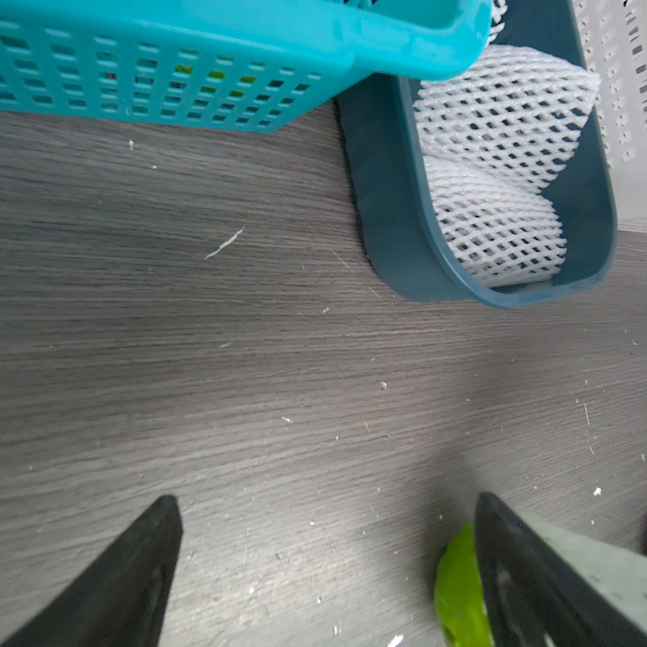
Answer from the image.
In my own camera frame, to point at the teal basket at 273,52 I have to go up.
The side-to-side move that centers the gripper on the teal basket at 273,52 is 11 mm to the left.
The forward distance from the fingertips along the tool axis to the teal basket at 273,52 is 35 mm.
